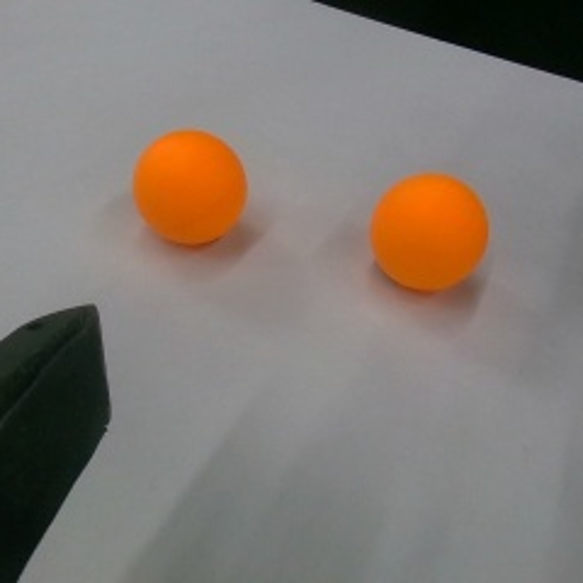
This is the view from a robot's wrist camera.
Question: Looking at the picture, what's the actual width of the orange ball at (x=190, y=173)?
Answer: About 3.8 cm

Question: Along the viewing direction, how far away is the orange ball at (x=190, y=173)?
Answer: About 17.3 cm

